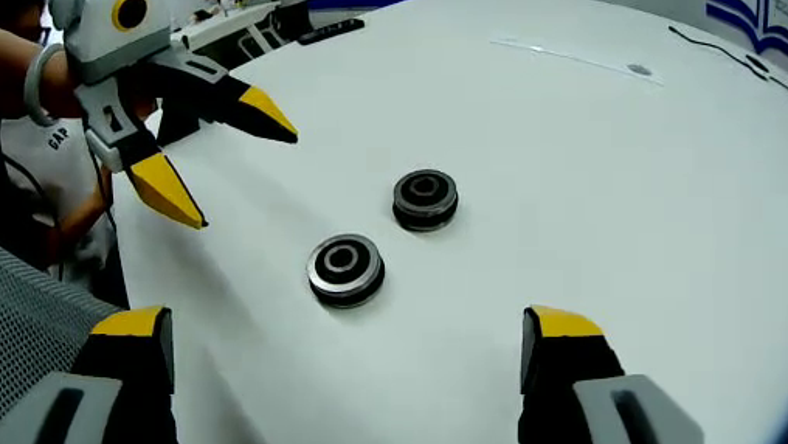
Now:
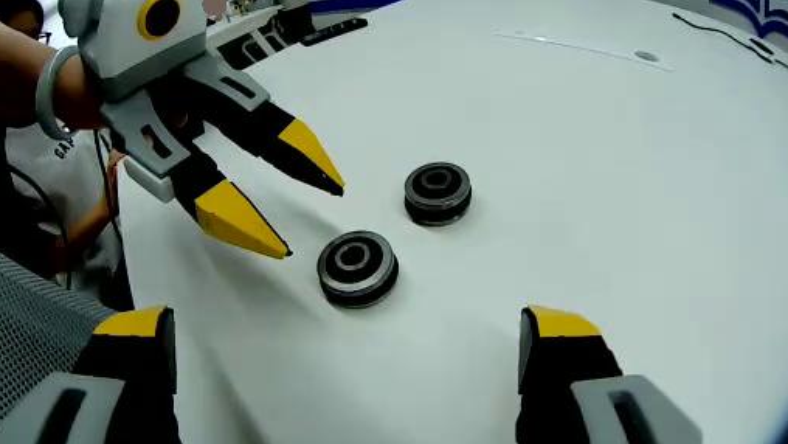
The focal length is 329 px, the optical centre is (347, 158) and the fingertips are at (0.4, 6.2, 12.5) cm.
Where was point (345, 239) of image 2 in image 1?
[333, 242]
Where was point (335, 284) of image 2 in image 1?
[324, 285]
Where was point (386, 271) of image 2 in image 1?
[372, 274]
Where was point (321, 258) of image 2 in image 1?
[311, 259]
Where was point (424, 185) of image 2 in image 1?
[412, 192]
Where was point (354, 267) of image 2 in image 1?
[342, 269]
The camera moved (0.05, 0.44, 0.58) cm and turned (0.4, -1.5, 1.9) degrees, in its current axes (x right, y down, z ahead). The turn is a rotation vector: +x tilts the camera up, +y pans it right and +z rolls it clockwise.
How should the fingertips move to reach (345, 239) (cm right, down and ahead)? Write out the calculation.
In image 1: (333, 242)
Lens distortion: small
Corrected for the turn = (333, 242) rotated by (-0.4, 1.5, -1.9) degrees = (344, 245)
Parallax in y = 245 - 239 = 6 px, too small to triangulate
Depth by eye ≈ 17.8 cm
Right of the camera = (x - centre x) · depth / focal length = (345 - 347) · 17.8 / 329 = -0.1 cm
Down from the camera = (y - centre y) · depth / focal length = (239 - 158) · 17.8 / 329 = 4.4 cm
From the fingertips = (right, down, depth) - fingertips = (-0.1, 4.4, 17.8) - (0.4, 6.2, 12.5) = (-0.5, -1.8, 5.3) cm
If I closed now, would that point be between the fingertips? no
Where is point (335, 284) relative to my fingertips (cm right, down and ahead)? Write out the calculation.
In image 1: (324, 285)
Lens distortion: small
Corrected for the turn = (324, 285) rotated by (-0.4, 1.5, -1.9) degrees = (337, 288)
Parallax in y = 288 - 284 = 4 px, too small to triangulate
Depth by eye ≈ 15.4 cm
Right of the camera ≈ -0.6 cm
Down from the camera ≈ 6.3 cm
From the fingertips = (right, down, depth) - fingertips = (-0.6, 6.3, 15.4) - (0.4, 6.2, 12.5) = (-1.0, 0.1, 2.9) cm
If I closed now, would that point be between the fingertips? no
